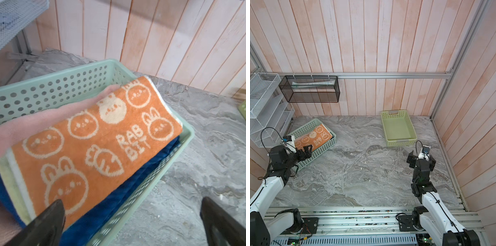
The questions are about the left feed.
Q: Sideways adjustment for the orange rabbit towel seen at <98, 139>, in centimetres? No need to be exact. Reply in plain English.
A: I need to move sideways to line up with the orange rabbit towel seen at <98, 139>, and the move is 5 cm left.
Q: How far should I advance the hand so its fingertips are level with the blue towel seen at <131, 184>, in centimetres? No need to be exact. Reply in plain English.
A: In the gripper's forward direction, the gap from the tips to the blue towel seen at <131, 184> measures 12 cm.
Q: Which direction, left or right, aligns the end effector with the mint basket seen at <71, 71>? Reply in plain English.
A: Relative to the end effector, the mint basket seen at <71, 71> falls on the left.
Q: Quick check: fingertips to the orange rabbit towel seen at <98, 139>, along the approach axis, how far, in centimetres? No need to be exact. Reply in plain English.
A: Measured along the approach axis, the fingertips are short of the orange rabbit towel seen at <98, 139> by 13 cm.
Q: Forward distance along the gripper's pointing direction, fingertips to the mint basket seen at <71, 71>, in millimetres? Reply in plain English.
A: The mint basket seen at <71, 71> lies ahead of the gripper tips, along the gripper axis, by 231 mm.
